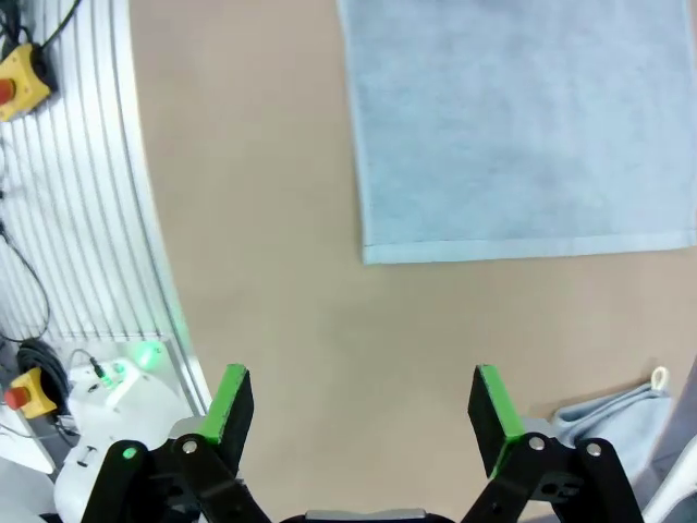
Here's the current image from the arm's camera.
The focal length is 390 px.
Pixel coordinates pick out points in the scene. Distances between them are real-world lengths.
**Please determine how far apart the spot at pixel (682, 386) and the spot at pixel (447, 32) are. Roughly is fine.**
517 millimetres

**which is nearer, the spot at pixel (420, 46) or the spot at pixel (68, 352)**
The spot at pixel (420, 46)

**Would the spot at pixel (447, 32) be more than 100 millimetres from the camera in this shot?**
Yes

